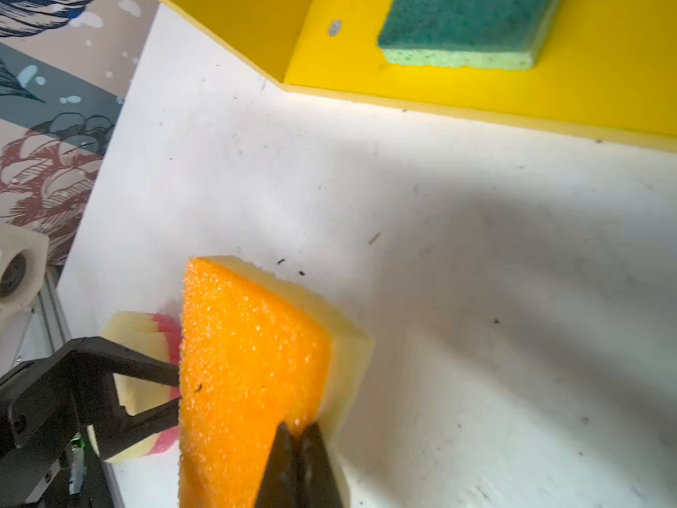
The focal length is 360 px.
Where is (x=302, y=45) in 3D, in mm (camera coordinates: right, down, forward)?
(-25, -132, 234)

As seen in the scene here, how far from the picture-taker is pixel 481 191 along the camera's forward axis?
0.168 m

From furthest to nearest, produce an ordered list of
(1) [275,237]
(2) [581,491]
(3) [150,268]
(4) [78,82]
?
(4) [78,82], (3) [150,268], (1) [275,237], (2) [581,491]

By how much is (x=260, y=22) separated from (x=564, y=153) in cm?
18.0

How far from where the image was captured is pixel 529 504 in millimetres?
143

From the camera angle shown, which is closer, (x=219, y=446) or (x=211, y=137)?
(x=219, y=446)

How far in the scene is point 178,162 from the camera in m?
0.332

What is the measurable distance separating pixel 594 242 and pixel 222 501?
15.4cm

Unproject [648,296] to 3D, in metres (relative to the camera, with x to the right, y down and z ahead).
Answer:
(0.102, 0.013, 0.133)

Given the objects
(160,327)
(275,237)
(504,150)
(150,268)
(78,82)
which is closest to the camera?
(504,150)

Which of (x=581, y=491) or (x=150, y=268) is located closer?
(x=581, y=491)

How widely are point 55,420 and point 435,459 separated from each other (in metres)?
0.191

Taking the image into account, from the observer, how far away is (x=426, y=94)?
176mm

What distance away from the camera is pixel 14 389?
15.4 cm

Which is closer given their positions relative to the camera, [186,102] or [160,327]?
[160,327]

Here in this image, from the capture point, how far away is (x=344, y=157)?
21.5cm

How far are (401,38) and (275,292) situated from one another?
0.432ft

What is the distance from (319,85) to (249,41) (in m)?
0.051

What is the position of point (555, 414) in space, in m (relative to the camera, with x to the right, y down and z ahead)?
(0.077, 0.054, 0.143)

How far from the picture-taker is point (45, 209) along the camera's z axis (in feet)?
1.587

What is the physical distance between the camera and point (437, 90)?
0.173m

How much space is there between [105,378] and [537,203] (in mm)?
233

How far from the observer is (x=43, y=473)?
0.170 m
